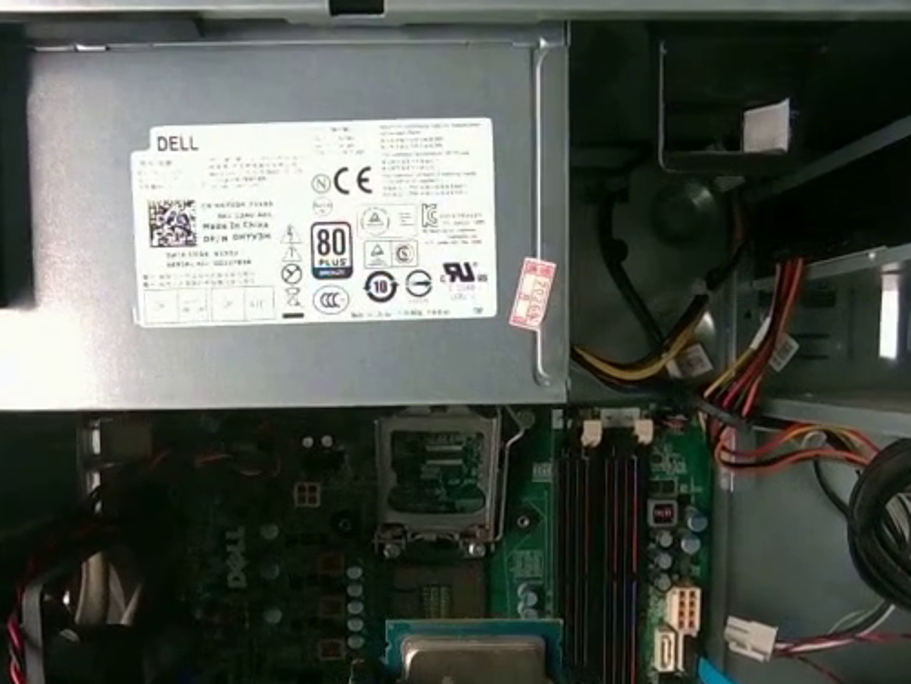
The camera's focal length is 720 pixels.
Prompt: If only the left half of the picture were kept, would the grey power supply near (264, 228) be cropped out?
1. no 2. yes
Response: 1

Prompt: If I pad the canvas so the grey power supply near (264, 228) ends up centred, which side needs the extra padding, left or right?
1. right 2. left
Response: 2

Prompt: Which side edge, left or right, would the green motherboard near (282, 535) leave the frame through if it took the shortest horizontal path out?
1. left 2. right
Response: 1

